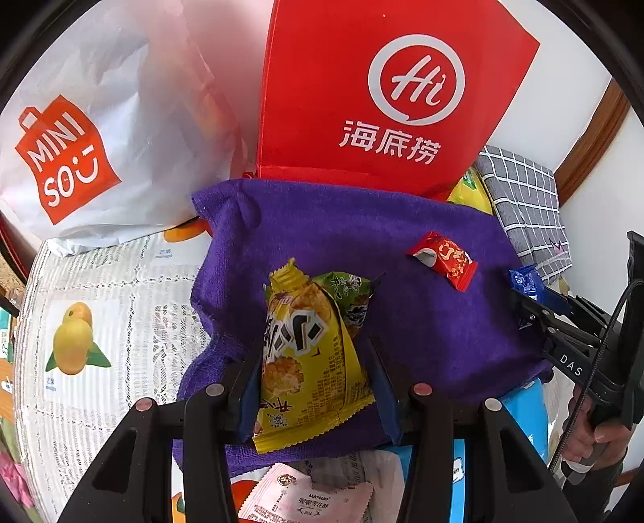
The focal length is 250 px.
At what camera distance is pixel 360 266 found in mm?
217

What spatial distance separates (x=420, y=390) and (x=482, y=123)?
9.52 inches

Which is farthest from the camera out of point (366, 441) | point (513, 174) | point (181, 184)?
point (513, 174)

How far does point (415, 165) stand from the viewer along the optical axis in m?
0.209

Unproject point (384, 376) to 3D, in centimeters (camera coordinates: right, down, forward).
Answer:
(2.4, 3.5, 8.2)

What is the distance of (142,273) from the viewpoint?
0.565 feet

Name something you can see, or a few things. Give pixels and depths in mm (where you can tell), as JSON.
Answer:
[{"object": "purple towel", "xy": [323, 225], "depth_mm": 227}, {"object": "pink sachet", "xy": [306, 501]}, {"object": "red paper bag", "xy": [382, 92], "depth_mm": 141}, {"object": "red candy packet", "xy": [443, 260], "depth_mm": 218}, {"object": "green triangular snack", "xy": [351, 293], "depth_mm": 139}, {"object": "white Miniso bag", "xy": [92, 132]}]

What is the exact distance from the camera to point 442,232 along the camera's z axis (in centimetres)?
26.0

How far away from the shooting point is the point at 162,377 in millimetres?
139

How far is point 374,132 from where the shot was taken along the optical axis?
17.6 cm

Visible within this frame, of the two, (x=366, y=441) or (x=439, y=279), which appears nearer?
(x=366, y=441)

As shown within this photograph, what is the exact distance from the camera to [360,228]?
23.6cm

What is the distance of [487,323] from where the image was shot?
217 millimetres

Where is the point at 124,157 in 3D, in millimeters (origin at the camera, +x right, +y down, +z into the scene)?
(-123, -78, 108)

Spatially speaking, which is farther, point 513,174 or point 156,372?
point 513,174

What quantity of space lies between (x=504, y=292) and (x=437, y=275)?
4.39 inches

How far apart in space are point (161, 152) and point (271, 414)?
17.0 cm

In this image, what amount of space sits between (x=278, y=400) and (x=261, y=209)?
0.164m
